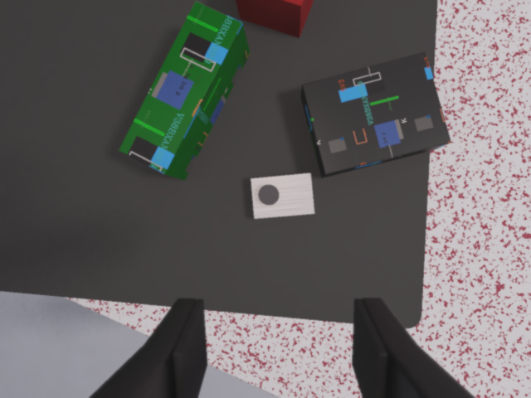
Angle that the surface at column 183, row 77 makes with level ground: 0 deg
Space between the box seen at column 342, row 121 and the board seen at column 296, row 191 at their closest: 1.1 cm
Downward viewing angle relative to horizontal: 85 deg
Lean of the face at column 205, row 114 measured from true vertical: 0 deg
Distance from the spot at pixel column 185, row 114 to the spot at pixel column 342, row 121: 14.9 cm
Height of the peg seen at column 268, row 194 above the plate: 0.7 cm
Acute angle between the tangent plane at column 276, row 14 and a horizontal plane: 90 deg
